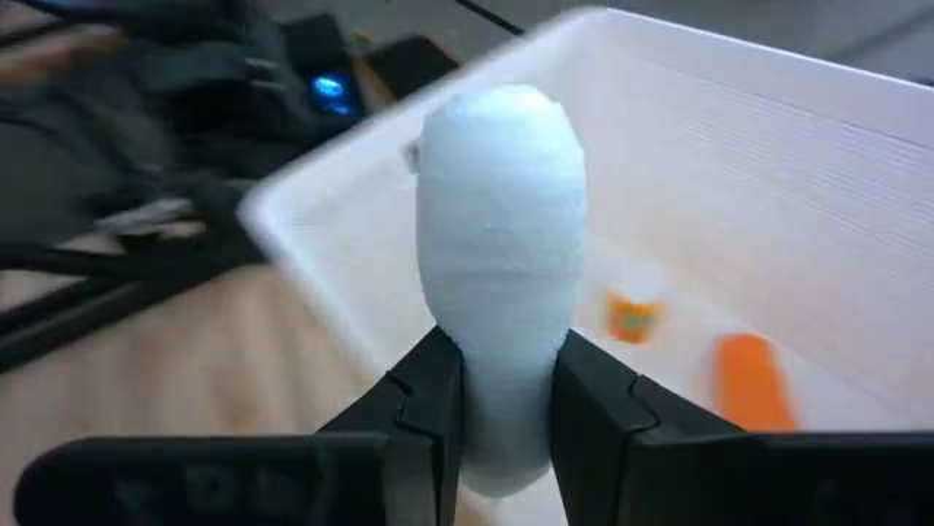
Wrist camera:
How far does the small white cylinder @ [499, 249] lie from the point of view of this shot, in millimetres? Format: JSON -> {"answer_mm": 80}
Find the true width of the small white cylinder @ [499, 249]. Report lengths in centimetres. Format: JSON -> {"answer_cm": 2.8}
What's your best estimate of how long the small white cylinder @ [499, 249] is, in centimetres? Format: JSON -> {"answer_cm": 8.1}
